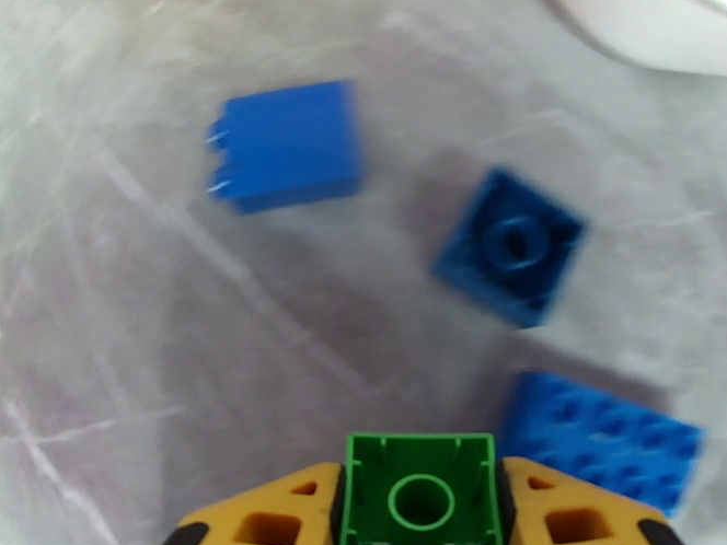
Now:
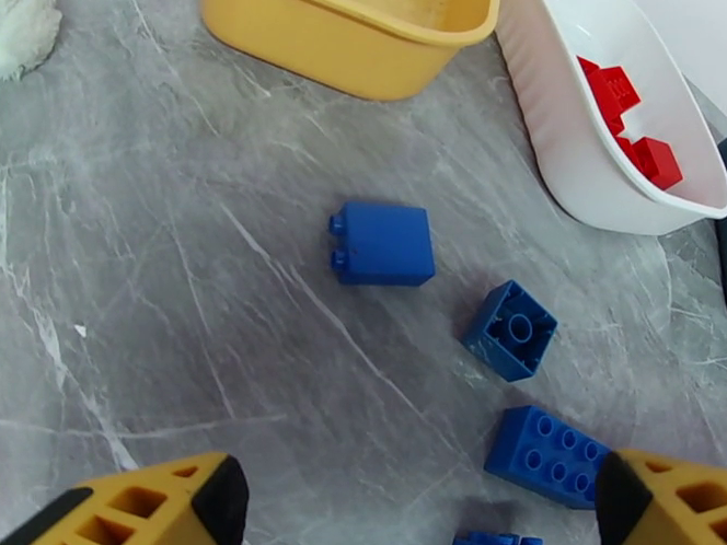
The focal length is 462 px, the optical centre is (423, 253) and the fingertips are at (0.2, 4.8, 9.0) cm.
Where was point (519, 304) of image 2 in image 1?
[516, 204]
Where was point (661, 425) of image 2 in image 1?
out of view
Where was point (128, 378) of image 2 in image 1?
[34, 376]
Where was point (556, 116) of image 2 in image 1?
out of view
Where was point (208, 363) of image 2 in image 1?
[98, 349]
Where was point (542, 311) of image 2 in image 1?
[554, 211]
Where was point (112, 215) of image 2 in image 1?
[9, 200]
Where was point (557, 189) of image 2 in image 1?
[586, 20]
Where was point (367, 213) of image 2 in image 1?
[254, 110]
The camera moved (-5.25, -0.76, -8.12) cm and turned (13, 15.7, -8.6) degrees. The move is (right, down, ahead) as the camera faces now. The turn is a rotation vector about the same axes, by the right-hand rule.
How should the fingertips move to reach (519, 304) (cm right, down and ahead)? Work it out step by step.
Same point in image 1: (516, 204)
Lens distortion: small
Without the rotation = (516, 204) rotated by (-13, -15.7, 8.6) degrees = (386, 314)
Shift in x = 386 - 519 = -133 px
Pixels from centre = 386 - 423 = -37 px
Depth = (focal length · move right - pixels from centre · move ahead) / shift = (462 · (-5.25) - (-37) · (-8.12)) / (-133) = (-2425.5 - 300.44) / (-133) = -2725.94 / (-133) = 20.5 cm
Right of the camera = (x - centre x) · depth / focal length = (519 - 423) · 20.5 / 462 = 4.3 cm
Down from the camera = (y - centre y) · depth / focal length = (304 - 253) · 20.5 / 462 = 2.3 cm
Offset = (right, down, depth) - fingertips = (4.3, 2.3, 20.5) - (0.2, 4.8, 9.0) = (4.1, -2.5, 11.5) cm
If I closed now, would that point be between the fingertips? no
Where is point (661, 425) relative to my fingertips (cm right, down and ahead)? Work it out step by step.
Same point in image 1: out of view, so can't triangulate
Depth by eye ≈ 24.8 cm
Right of the camera ≈ 15.3 cm
Down from the camera ≈ 11.0 cm
Offset = (right, down, depth) - fingertips = (15.3, 11.0, 24.8) - (0.2, 4.8, 9.0) = (15.1, 6.2, 15.8) cm
If I closed now, would that point be between the fingertips? no
